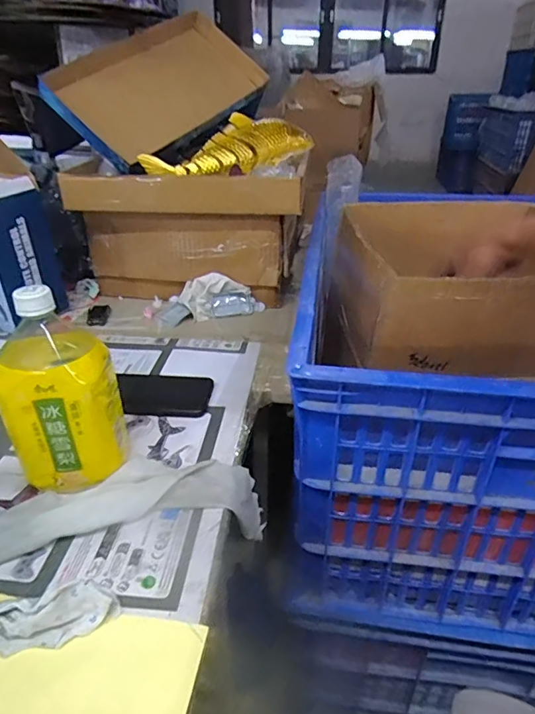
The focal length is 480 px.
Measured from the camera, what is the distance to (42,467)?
1.486 ft

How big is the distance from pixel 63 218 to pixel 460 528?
80.4 centimetres

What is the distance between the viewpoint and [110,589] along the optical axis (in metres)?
0.39

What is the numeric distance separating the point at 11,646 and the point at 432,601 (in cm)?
56.9

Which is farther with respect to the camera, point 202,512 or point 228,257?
point 228,257

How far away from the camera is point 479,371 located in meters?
0.60

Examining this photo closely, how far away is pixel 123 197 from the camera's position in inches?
29.30

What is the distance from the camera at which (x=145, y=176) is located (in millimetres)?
731

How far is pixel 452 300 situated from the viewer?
1.731 feet

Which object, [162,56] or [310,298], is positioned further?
[162,56]

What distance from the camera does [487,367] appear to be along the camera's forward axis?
0.59 metres

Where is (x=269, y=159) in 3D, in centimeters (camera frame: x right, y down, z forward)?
(0.4, -31.4, 76.8)

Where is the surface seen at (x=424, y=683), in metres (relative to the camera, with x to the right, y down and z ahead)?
(0.266, 0.552, 0.814)

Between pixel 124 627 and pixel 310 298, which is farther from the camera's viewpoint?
pixel 310 298

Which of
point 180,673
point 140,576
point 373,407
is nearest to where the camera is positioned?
point 180,673

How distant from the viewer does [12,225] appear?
0.71 metres

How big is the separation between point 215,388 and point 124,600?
0.980 feet

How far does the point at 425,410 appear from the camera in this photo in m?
0.50

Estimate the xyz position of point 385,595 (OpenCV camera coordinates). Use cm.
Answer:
(17.2, 34.8, 70.4)

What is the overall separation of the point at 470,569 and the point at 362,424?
0.27 meters

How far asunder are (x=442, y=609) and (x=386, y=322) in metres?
0.45

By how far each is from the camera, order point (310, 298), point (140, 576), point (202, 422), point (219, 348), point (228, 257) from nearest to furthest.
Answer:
point (140, 576)
point (202, 422)
point (310, 298)
point (219, 348)
point (228, 257)

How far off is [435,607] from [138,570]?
49.6cm
